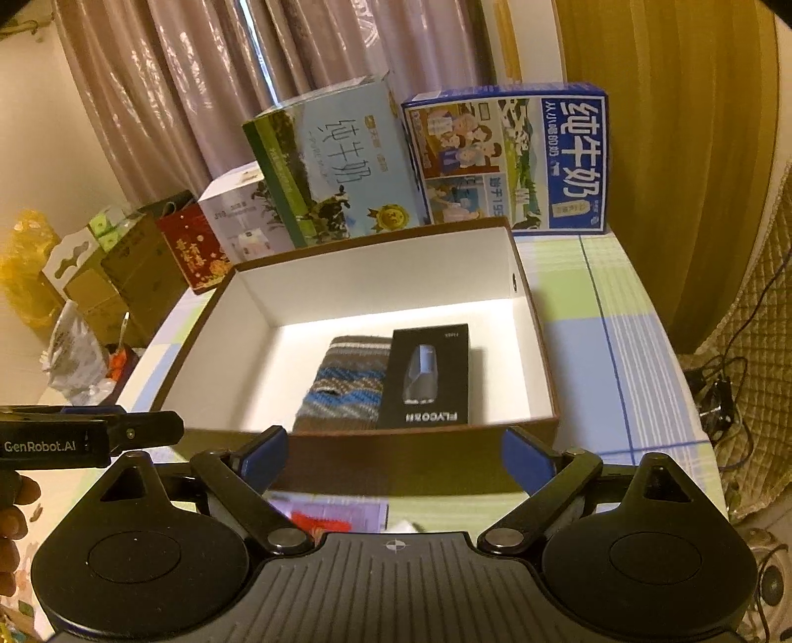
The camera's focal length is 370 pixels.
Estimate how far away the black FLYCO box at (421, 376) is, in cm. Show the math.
Actual size ~ 7.7 cm
Edges: (385, 376), (468, 376)
Size in the image = 468 - 385 = 83 px
Depth = focal length * actual size / size in the image = 370 * 7.7 / 83 = 34.3 cm
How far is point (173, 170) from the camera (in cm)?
137.2
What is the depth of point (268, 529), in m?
0.059
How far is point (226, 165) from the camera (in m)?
1.358
